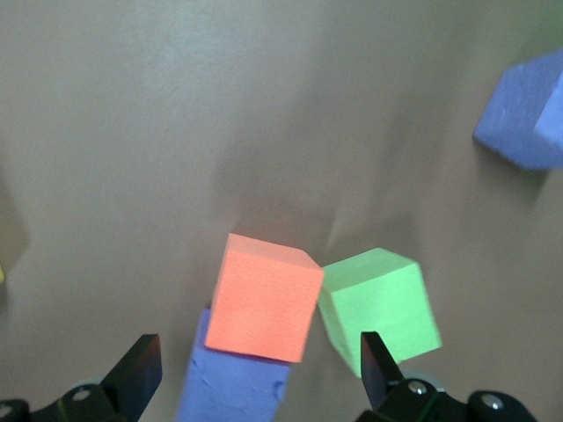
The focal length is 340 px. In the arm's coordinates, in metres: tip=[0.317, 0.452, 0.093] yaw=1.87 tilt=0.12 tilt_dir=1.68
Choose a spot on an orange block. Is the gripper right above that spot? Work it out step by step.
Orange block: pixel (268, 286)
Spot straight below the gripper: (257, 307)
Offset right in the image ≈ 0.007 m
Offset up in the image ≈ 0.012 m
Image right, in the arm's axes = (cos(yaw), sin(yaw)) = (cos(1.87), sin(1.87)) = (-0.295, 0.956)
Image up, in the arm's axes = (-sin(yaw), cos(yaw)) = (-0.956, -0.295)
Move = offset right × image right + offset up × image up = 0.007 × (-0.295, 0.956) + 0.012 × (-0.956, -0.295) = (-0.014, 0.003) m
New position = tip + move = (0.317, 0.452) + (-0.014, 0.003) = (0.303, 0.455) m
Distance to move = √((-0.014)² + 0.003²) = 0.014 m
Lined up (within 0.02 m)? 0.014 < 0.02, so yes
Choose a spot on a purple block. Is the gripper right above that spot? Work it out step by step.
Purple block: pixel (231, 387)
Spot straight below the gripper: (257, 307)
Offset right in the image ≈ -0.017 m
Offset up in the image ≈ -0.050 m
Image right, in the arm's axes = (cos(yaw), sin(yaw)) = (cos(1.87), sin(1.87)) = (-0.295, 0.956)
Image up, in the arm's axes = (-sin(yaw), cos(yaw)) = (-0.956, -0.295)
Move = offset right × image right + offset up × image up = -0.017 × (-0.295, 0.956) + (-0.050) × (-0.956, -0.295) = (0.053, -0.002) m
New position = tip + move = (0.317, 0.452) + (0.053, -0.002) = (0.370, 0.450) m
Distance to move = √(0.053² + (-0.002)²) = 0.053 m
Lined up (within 0.02 m)? 0.053 ≥ 0.02, so no
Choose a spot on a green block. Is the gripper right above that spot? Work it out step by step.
Green block: pixel (372, 292)
Spot straight below the gripper: (257, 307)
Offset right in the image ≈ 0.072 m
Offset up in the image ≈ 0.002 m
Image right, in the arm's axes = (cos(yaw), sin(yaw)) = (cos(1.87), sin(1.87)) = (-0.295, 0.956)
Image up, in the arm's axes = (-sin(yaw), cos(yaw)) = (-0.956, -0.295)
Move = offset right × image right + offset up × image up = 0.072 × (-0.295, 0.956) + 0.002 × (-0.956, -0.295) = (-0.023, 0.068) m
New position = tip + move = (0.317, 0.452) + (-0.023, 0.068) = (0.294, 0.520) m
Distance to move = √((-0.023)² + 0.068²) = 0.072 m
Lined up (within 0.02 m)? 0.072 ≥ 0.02, so no
